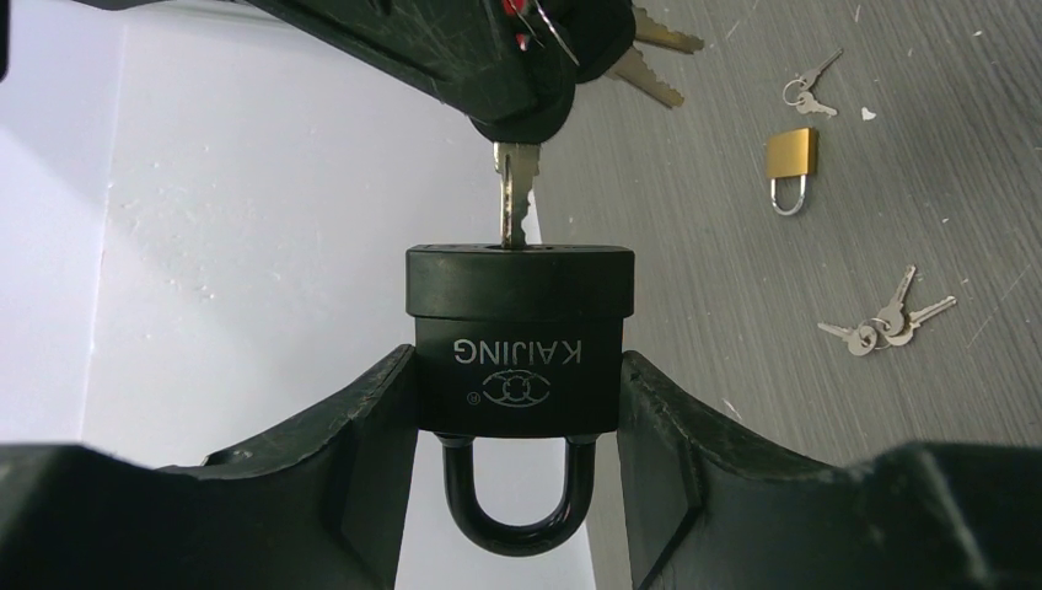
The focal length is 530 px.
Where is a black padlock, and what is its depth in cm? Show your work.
Pixel: (519, 312)
Endpoints: (417, 341), (621, 341)
Apparent size = 621 - 417 = 204 px
True size ~ 5.0 cm
Depth = focal length * true size / apparent size = 530 * 5.0 / 204 = 13.0 cm
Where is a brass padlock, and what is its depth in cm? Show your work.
Pixel: (794, 144)
Endpoints: (767, 172), (814, 172)
Apparent size = 814 - 767 = 47 px
True size ~ 3.3 cm
Depth = focal length * true size / apparent size = 530 * 3.3 / 47 = 37.2 cm
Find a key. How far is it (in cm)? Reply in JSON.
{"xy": [945, 304], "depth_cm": 28.6}
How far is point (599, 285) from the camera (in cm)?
12.7
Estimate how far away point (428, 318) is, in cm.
13.0
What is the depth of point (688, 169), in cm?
48.8
